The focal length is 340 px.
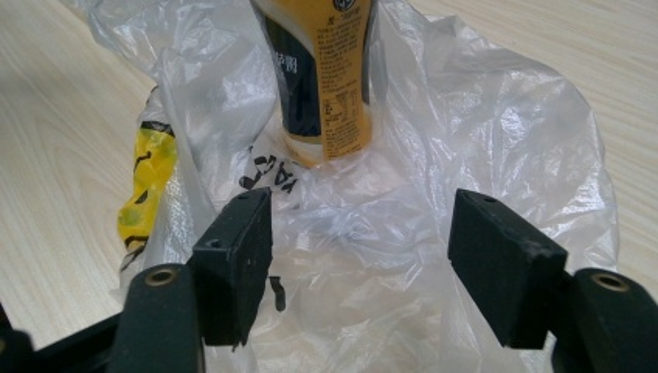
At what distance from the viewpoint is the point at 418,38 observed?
19.8 centimetres

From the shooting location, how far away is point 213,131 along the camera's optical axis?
0.642 ft

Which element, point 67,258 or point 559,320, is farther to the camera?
point 67,258

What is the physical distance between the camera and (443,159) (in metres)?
0.182

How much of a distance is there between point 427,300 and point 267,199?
106 millimetres

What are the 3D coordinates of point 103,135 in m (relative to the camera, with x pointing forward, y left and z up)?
(0.251, 0.168, 0.039)

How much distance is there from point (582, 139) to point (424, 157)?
74 millimetres

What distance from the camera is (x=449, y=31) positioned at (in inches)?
8.95

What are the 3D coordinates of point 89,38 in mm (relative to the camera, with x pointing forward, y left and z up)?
(320, 229, 143)

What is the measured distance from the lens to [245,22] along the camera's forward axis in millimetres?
216

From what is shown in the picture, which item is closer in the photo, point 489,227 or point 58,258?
point 489,227

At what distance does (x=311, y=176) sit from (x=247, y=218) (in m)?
0.119

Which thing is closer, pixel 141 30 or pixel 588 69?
pixel 141 30

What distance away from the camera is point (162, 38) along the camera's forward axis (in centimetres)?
20.2

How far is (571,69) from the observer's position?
0.262 m

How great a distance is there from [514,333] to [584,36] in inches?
12.50

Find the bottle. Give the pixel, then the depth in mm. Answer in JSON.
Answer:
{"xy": [323, 76], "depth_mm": 163}

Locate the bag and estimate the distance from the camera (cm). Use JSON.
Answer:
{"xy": [495, 132], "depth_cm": 17.9}

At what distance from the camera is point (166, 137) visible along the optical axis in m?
0.200
